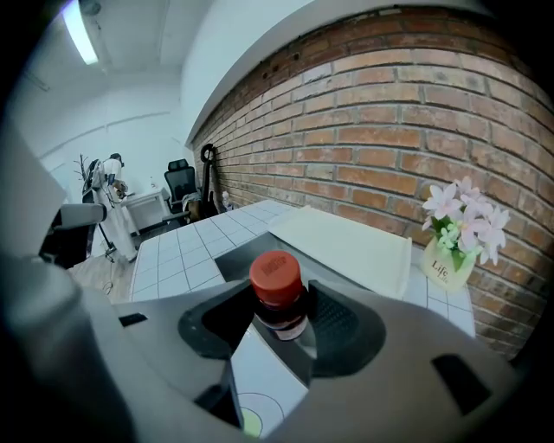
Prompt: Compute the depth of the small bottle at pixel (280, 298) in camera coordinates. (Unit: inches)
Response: I'd estimate 2.8 inches.

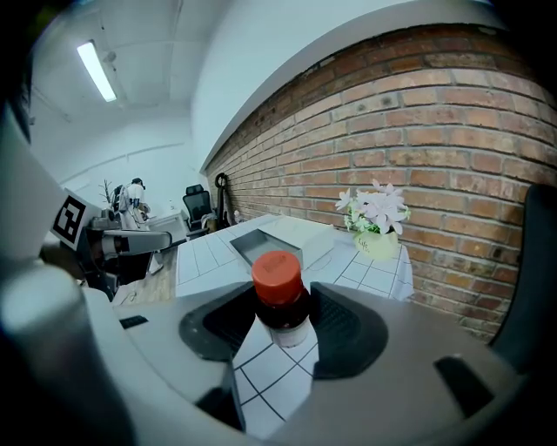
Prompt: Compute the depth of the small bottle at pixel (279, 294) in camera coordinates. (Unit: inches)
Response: I'd estimate 3.2 inches.

